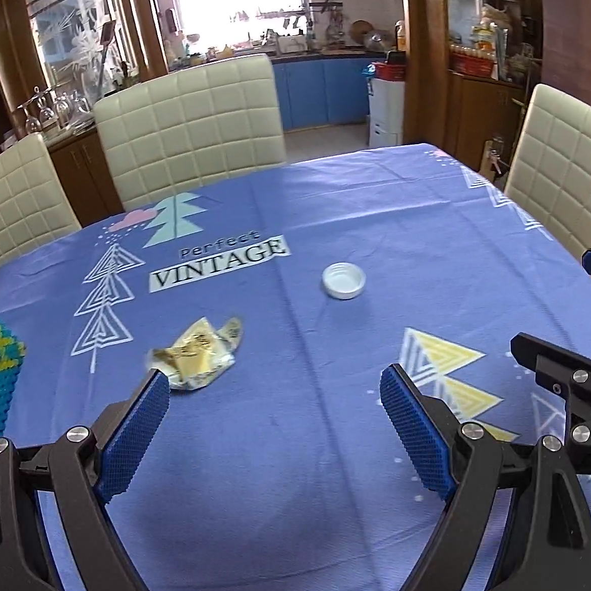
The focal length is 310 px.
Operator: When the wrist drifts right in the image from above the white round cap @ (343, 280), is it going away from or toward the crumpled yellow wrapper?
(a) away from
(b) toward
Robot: a
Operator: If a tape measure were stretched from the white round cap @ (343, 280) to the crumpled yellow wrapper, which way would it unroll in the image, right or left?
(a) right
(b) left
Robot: b
